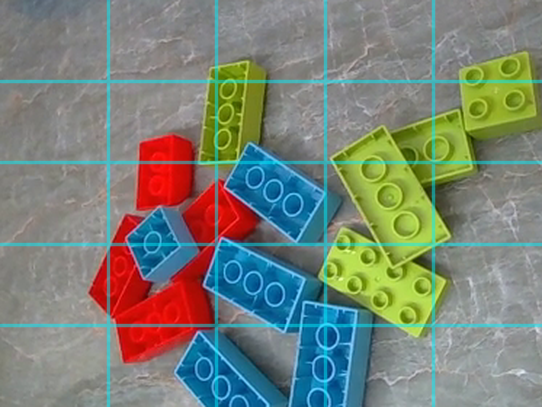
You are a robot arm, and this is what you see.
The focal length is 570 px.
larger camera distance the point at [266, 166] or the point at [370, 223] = the point at [266, 166]
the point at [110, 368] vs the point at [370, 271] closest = the point at [370, 271]
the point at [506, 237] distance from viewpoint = 26.4 cm
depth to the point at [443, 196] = 28.5 cm
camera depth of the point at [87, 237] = 44.0 cm
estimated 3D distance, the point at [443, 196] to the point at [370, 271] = 5.2 cm
